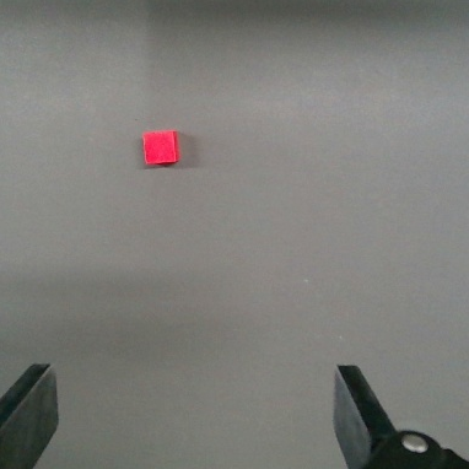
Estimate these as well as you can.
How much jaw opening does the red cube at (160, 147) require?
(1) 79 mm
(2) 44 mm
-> 2
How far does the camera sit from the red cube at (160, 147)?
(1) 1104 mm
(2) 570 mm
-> 2
